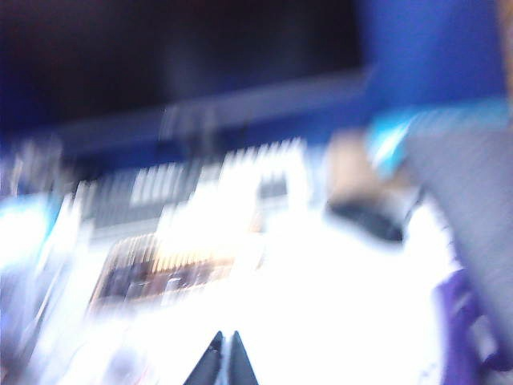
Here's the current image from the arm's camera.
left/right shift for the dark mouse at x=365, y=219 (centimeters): right 14
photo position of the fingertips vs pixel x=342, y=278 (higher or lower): lower
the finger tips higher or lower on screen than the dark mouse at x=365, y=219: lower
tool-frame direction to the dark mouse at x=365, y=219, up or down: down
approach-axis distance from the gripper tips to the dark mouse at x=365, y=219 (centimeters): 33
